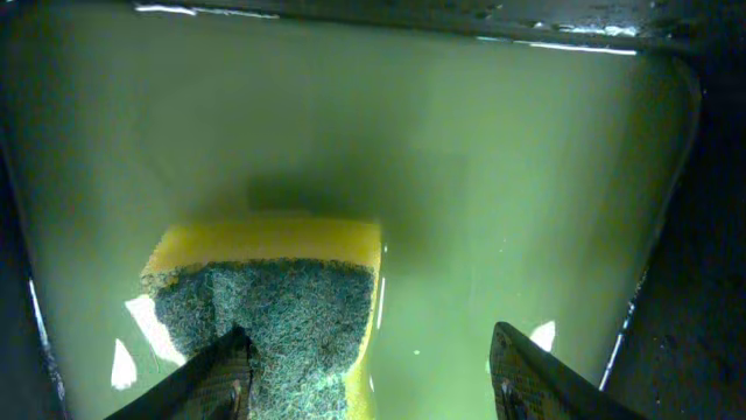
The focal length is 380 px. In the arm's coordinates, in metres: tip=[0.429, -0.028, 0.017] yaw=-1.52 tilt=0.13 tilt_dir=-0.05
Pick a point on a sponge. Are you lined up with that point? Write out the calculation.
Sponge: pixel (274, 293)
Going straight down, the gripper lands at: (370, 344)
Error right in the image ≈ -0.022 m
Error up in the image ≈ 0.016 m
Image right, in the arm's axes = (cos(yaw), sin(yaw)) = (cos(-1.52), sin(-1.52)) = (0.051, -0.999)
Image up, in the arm's axes = (-sin(yaw), cos(yaw)) = (0.999, 0.051)
Move = error right × image right + error up × image up = -0.022 × (0.051, -0.999) + 0.016 × (0.999, 0.051) = (0.015, 0.023) m
New position = tip + move = (0.429, -0.028) + (0.015, 0.023) = (0.444, -0.005) m
Distance to move = √(0.015² + 0.023²) = 0.027 m
Lined up (within 0.02 m)? 0.027 ≥ 0.02, so no
